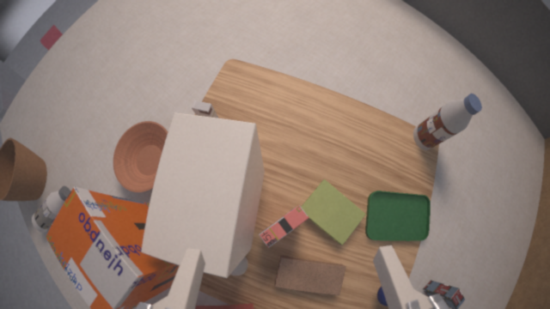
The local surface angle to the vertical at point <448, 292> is 0 degrees.
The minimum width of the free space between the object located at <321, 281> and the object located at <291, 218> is 0.029 m.
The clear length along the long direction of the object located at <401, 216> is 0.123 m.
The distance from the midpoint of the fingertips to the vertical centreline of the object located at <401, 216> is 0.205 m.
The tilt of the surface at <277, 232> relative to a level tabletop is 0 degrees.
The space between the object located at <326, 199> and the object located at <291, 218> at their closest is 0.006 m.
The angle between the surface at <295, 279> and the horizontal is 0 degrees.
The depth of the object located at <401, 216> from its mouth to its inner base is 0.008 m.
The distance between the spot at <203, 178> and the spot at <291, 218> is 0.122 m.
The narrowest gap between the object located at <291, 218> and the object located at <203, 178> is 0.013 m.
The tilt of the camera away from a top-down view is 16 degrees.
